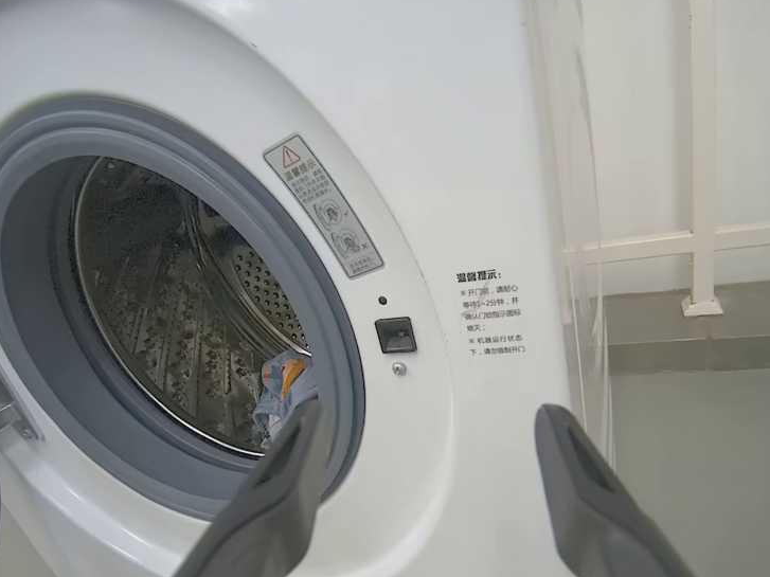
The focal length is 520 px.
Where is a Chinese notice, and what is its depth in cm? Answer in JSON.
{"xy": [489, 294], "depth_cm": 24.7}
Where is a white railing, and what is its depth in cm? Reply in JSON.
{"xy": [711, 236], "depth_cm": 89.1}
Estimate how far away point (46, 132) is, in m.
0.305
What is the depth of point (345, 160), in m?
0.254
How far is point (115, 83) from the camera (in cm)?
27.5
